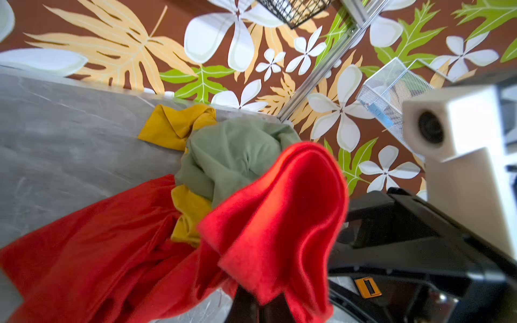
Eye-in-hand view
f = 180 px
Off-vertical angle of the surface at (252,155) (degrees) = 64
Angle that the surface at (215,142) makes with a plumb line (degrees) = 64
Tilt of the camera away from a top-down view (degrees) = 54
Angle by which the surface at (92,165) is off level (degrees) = 0
